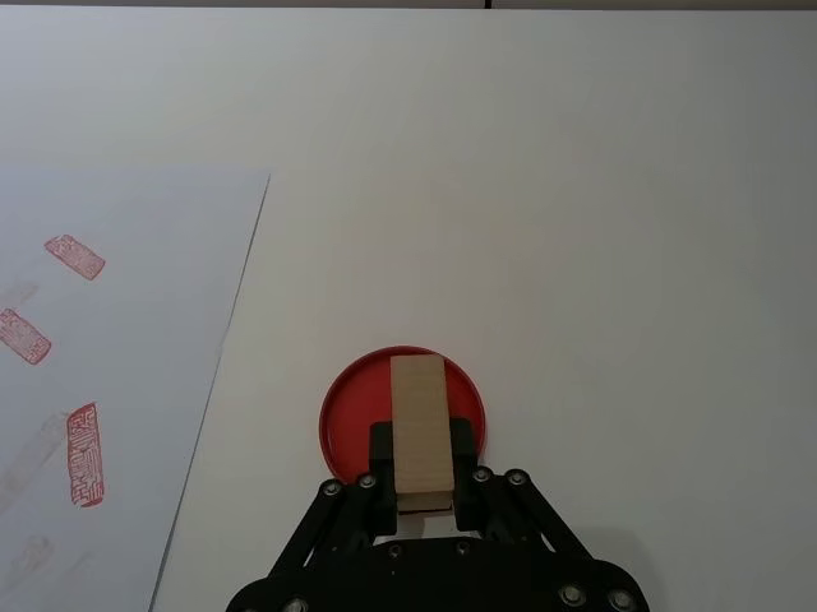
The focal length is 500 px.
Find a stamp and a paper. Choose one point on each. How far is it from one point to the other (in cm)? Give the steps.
Stamp: at (83, 430), depth ≈ 20.6 cm
Paper: at (123, 260), depth ≈ 25.1 cm
Gap across the image ≈ 7.5 cm
Depth gap = 25.1 − 20.6 = 4.5 cm
Total distance = √(gap across the image² + depth gap²) = √(7.5² + 4.5²) = 8.7 cm
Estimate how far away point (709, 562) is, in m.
0.176
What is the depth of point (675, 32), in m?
0.322
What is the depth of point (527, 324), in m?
0.227
